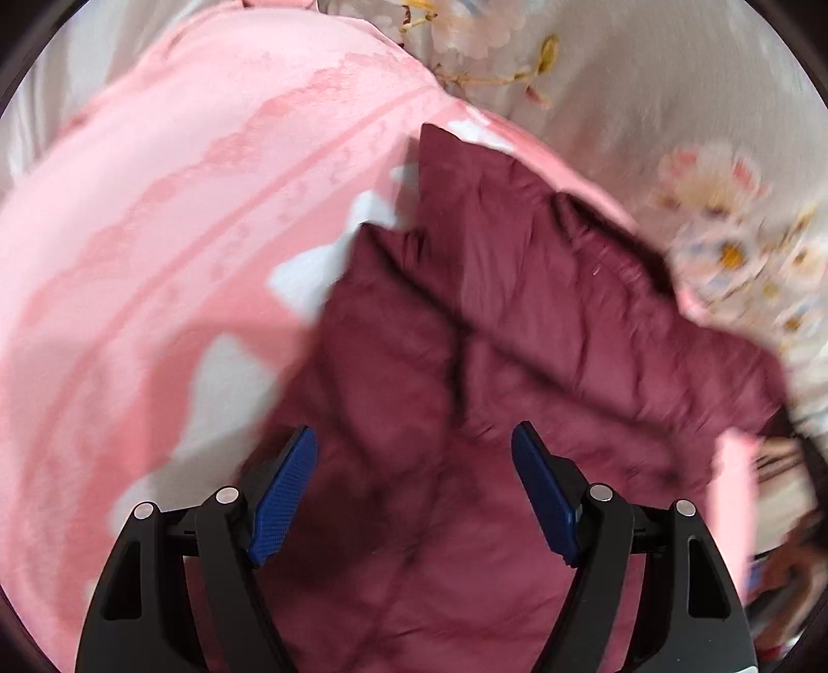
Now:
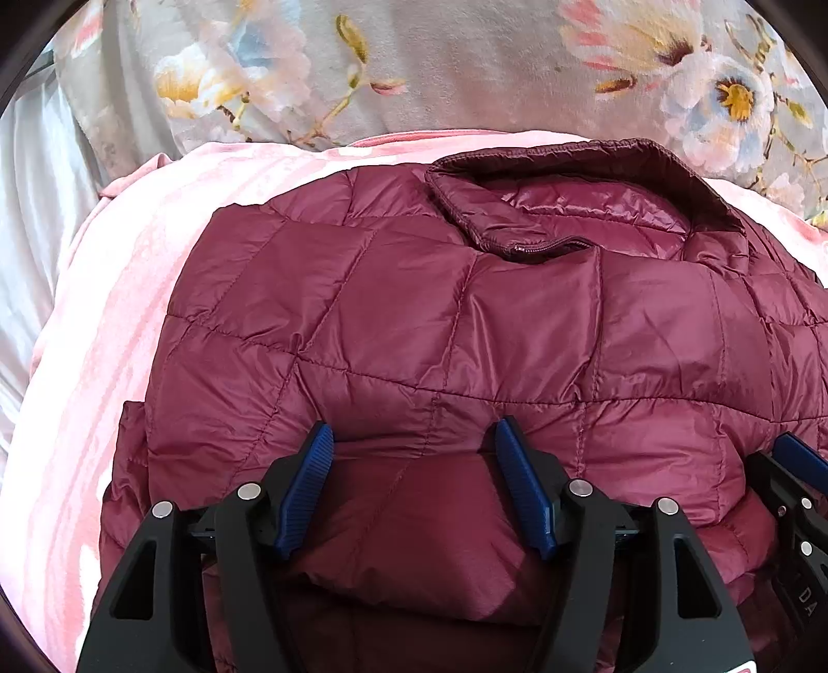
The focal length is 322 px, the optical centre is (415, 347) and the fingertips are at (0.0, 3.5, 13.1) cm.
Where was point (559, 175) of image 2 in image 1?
[610, 234]
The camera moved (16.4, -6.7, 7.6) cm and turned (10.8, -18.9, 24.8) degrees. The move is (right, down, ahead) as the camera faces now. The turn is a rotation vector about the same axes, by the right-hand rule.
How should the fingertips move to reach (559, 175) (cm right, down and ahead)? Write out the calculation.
Same point in image 1: (610, 234)
Lens distortion: too large to triangulate
Estimated depth ≈ 20.0 cm
Right of the camera ≈ 10.8 cm
Down from the camera ≈ -13.0 cm
Offset = (right, down, depth) - fingertips = (10.8, -13.0, 20.0) - (0.0, 3.5, 13.1) = (10.8, -16.5, 6.9) cm
Between the fingers? no
